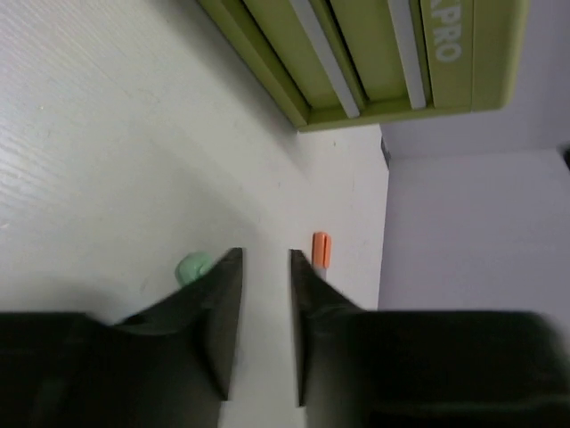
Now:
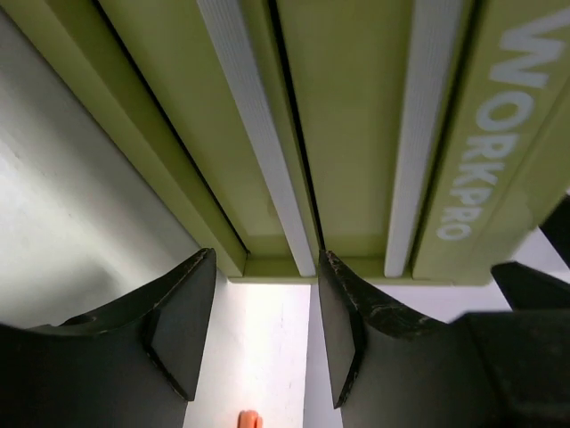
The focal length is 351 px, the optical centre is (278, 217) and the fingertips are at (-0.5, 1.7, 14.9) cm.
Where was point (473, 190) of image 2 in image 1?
[448, 9]
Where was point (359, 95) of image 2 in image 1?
out of view
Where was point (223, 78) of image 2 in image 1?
out of view
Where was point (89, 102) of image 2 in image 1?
out of view
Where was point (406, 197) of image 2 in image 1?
[402, 30]
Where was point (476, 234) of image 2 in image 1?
[469, 52]
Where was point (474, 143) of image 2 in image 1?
out of view
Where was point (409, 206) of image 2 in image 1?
[408, 37]
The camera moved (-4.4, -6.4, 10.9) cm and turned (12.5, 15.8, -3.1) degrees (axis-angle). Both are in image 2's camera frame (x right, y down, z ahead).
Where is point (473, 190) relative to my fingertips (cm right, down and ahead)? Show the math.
Match in image 1: (448, 9)
Lens distortion: small
Without the rotation = (448, 9) rotated by (-12.5, -15.8, 3.1) degrees = (338, 120)
Parallax in x = 338 - 473 = -135 px
Pixels from centre = 338 - 278 = 60 px
Depth = (focal length × move right - pixels from centre × move ahead) / parallax = (351 × (-4.4) - 60 × 10.9) / (-135) = (-1544.4 - 654) / (-135) = -2198.4 / (-135) = 16.3 cm
Right of the camera = (x - centre x) × depth / focal length = (473 - 278) × 16.3 / 351 = 9.1 cm
Down from the camera = (y - centre y) × depth / focal length = (190 - 217) × 16.3 / 351 = -1.3 cm
Offset = (right, down, depth) - fingertips = (9.1, -1.3, 16.3) - (-0.5, 1.7, 14.9) = (9.6, -3.0, 1.4) cm
If I closed now, would that point be between the fingertips? no
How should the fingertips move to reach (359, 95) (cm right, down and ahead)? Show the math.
Match in image 1: out of view, so can't triangulate
Depth by eye ≈ 13.6 cm
Right of the camera = (x - centre x) × depth / focal length = (359 - 278) × 13.6 / 351 = 3.1 cm
Down from the camera = (y - centre y) × depth / focal length = (95 - 217) × 13.6 / 351 = -4.7 cm
Offset = (right, down, depth) - fingertips = (3.1, -4.7, 13.6) - (-0.5, 1.7, 14.9) = (3.6, -6.4, -1.3) cm
If I closed now, would that point be between the fingertips? no
